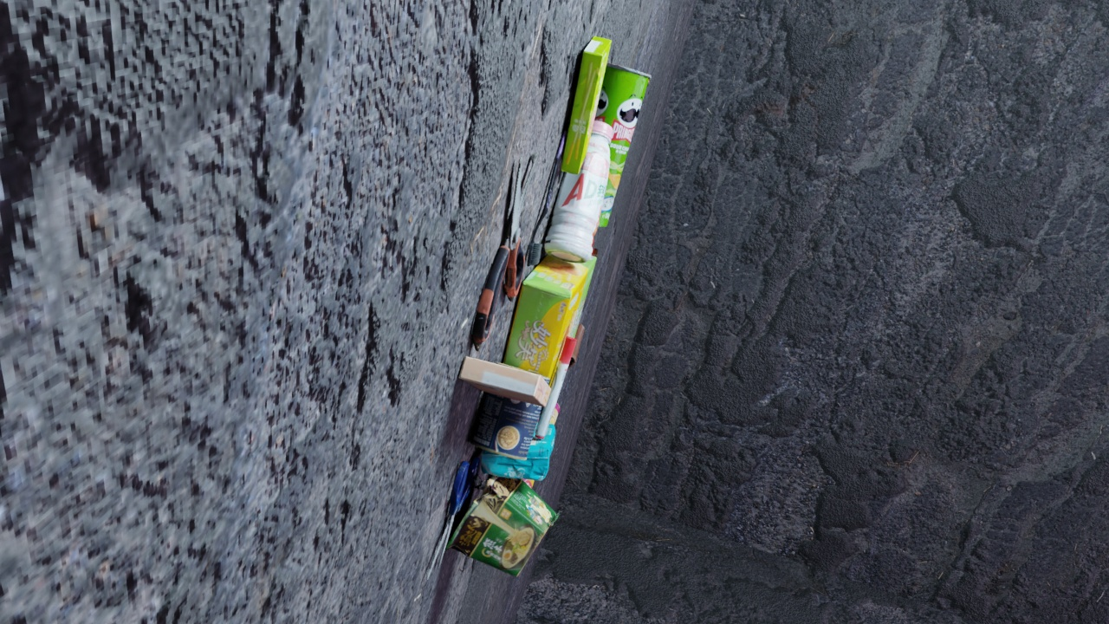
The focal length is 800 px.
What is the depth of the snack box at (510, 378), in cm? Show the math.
Edge pixels: (461, 368), (549, 394)
Actual size ≈ 10.4 cm
Size in the image = sqrt((549 - 461)^2 + (394 - 368)^2) = 92 px
Depth = focal length * actual size / size in the image = 800 * 10.4 / 92 = 90.4 cm
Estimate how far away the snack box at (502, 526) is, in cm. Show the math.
Edge pixels: (527, 483), (479, 561)
Actual size ≈ 12.6 cm
Size in the image = sqrt((527 - 479)^2 + (561 - 483)^2) = 92 px
Depth = focal length * actual size / size in the image = 800 * 12.6 / 92 = 109.6 cm
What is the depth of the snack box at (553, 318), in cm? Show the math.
Edge pixels: (591, 257), (543, 376)
Actual size ≈ 18.5 cm
Size in the image = sqrt((591 - 543)^2 + (376 - 257)^2) = 128 px
Depth = focal length * actual size / size in the image = 800 * 18.5 / 128 = 115.6 cm
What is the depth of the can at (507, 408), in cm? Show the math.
Edge pixels: (507, 365), (507, 456)
Actual size ≈ 11.7 cm
Size in the image = 456 - 365 = 91 px
Depth = focal length * actual size / size in the image = 800 * 11.7 / 91 = 102.9 cm
